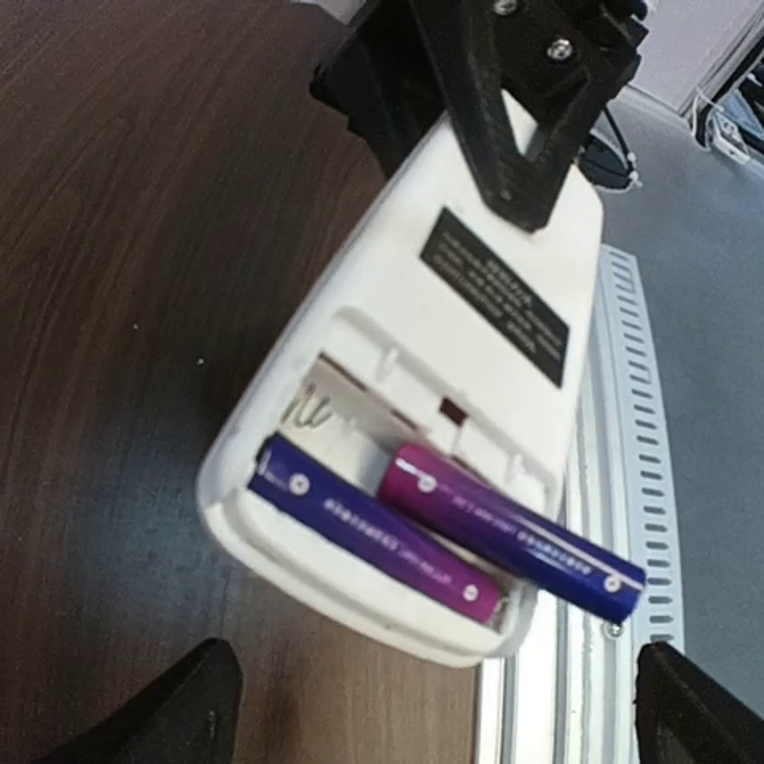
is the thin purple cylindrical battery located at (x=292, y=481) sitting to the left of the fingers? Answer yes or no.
Yes
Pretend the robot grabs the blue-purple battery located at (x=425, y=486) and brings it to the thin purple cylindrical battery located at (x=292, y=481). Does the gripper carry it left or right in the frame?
Left
